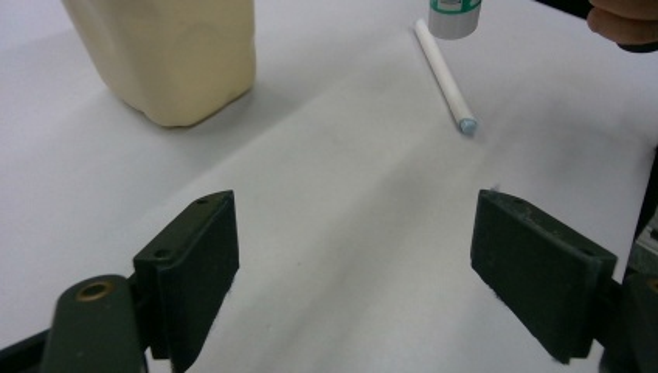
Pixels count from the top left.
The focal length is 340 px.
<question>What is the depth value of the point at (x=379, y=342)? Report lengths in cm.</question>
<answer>Around 15.8 centimeters.</answer>
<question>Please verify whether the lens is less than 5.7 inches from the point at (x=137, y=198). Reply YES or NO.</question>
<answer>NO</answer>
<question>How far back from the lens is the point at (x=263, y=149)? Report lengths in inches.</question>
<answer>Somewhere near 8.7 inches.</answer>
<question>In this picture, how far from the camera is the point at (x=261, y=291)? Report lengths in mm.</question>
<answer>165 millimeters or so.</answer>
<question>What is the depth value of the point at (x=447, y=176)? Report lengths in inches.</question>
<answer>Somewhere near 8.9 inches.</answer>
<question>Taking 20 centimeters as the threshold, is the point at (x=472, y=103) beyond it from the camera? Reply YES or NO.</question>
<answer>YES</answer>
